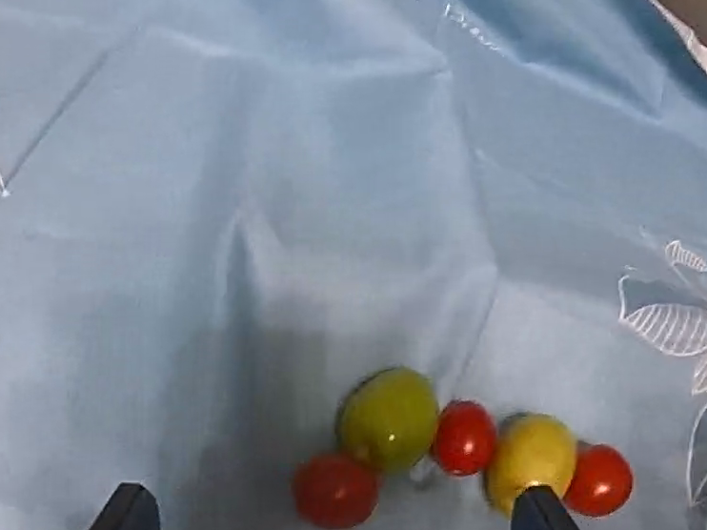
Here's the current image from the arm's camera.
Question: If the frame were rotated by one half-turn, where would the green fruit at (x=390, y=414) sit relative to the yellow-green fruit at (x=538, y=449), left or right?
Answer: right

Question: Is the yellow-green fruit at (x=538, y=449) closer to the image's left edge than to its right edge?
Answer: no

